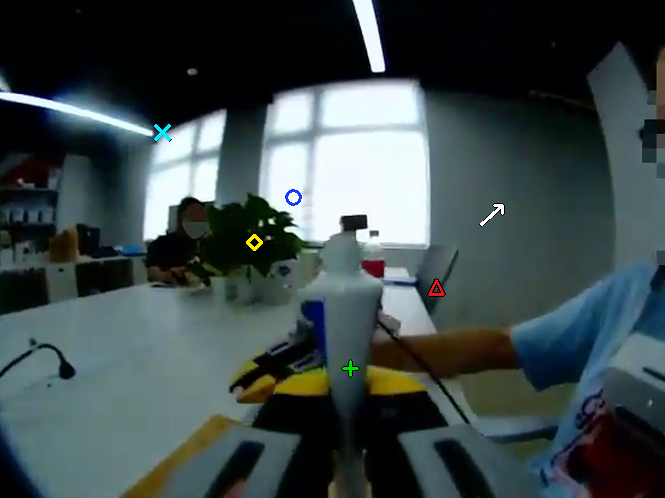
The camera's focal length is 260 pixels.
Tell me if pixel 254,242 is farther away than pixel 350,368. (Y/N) Y
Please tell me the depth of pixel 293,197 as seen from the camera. 2.59 meters
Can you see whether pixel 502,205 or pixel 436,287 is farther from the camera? pixel 502,205
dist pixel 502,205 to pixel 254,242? 2.19 meters
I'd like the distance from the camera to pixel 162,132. 3.15 meters
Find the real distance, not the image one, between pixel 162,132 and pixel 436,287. 4.46 meters
